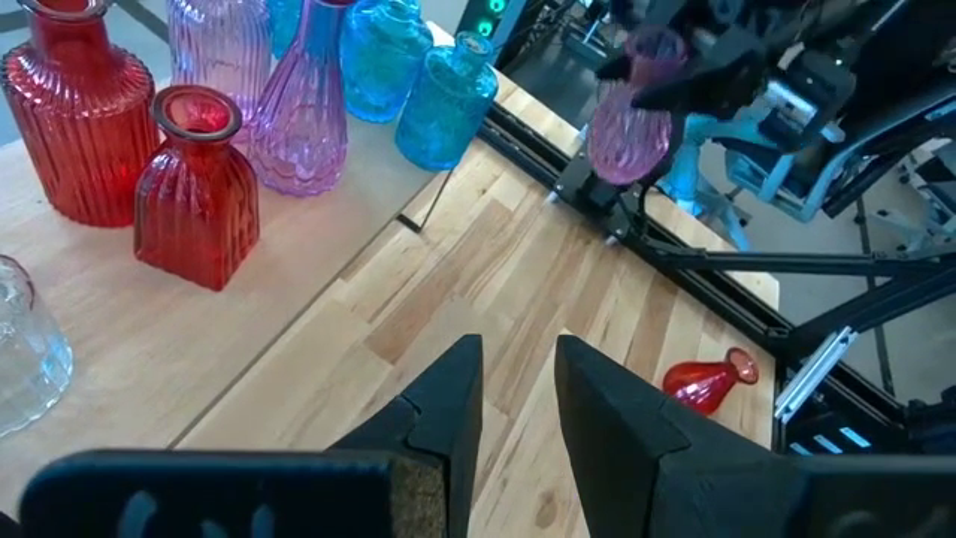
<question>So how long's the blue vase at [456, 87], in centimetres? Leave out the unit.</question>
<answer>11.5</answer>
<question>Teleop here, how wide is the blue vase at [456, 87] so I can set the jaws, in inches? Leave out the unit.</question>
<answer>2.3</answer>
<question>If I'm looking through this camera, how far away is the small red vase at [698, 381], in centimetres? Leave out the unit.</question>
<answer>55.5</answer>
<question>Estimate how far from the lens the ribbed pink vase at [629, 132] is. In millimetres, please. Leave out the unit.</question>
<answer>338</answer>
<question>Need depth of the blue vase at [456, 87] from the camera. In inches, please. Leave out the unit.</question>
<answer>14.7</answer>
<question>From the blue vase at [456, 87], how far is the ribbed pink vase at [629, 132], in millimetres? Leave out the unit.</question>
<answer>136</answer>
